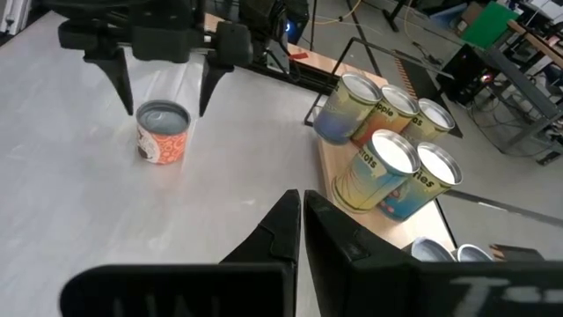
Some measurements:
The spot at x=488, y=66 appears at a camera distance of 3.187m.
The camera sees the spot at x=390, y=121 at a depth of 0.436m.
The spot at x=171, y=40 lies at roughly 0.244m from the camera.
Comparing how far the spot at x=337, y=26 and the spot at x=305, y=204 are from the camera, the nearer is the spot at x=305, y=204.
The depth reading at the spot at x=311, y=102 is 0.617m.
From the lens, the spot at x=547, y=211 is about 2.335m away.
